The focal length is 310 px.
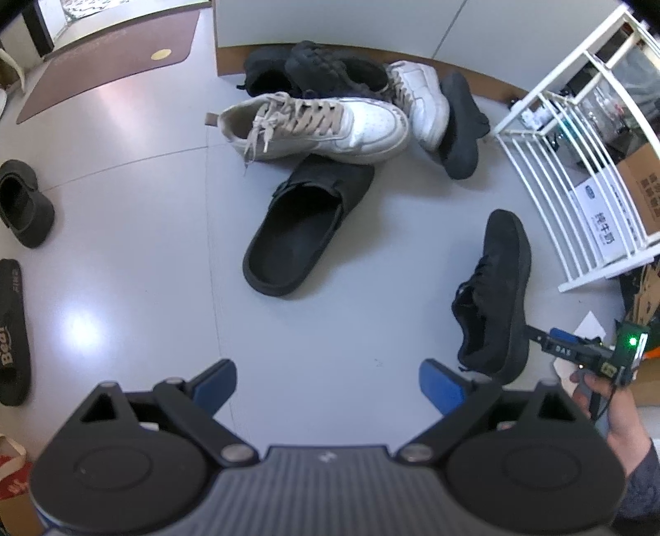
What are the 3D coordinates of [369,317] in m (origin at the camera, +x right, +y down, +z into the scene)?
(0.062, 0.038, 0.453)

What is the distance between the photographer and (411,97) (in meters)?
0.494

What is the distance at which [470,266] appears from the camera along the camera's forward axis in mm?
511

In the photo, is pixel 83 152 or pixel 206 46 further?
pixel 206 46

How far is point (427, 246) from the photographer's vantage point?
50.1 cm

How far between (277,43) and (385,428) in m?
0.734

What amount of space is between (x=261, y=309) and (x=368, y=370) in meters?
0.179

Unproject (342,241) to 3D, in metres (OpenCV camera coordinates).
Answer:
(0.023, -0.078, 0.472)

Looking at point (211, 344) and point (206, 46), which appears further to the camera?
point (206, 46)

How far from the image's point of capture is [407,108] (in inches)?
20.07

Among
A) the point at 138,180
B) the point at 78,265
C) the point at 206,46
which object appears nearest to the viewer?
the point at 78,265

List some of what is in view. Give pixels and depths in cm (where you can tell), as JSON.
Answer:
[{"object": "white sneaker", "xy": [318, 128], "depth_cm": 36.6}, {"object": "black clog", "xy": [305, 231], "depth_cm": 42.8}, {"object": "black knit sneaker", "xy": [495, 289], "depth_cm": 40.8}, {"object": "white shoe rack", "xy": [578, 165]}]

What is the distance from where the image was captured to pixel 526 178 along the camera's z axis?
0.613 m

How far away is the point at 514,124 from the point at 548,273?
472 mm

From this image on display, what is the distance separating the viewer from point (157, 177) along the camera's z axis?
0.443 m

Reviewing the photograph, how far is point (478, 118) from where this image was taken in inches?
19.22

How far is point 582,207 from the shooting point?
0.611 meters

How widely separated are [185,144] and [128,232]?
0.190m
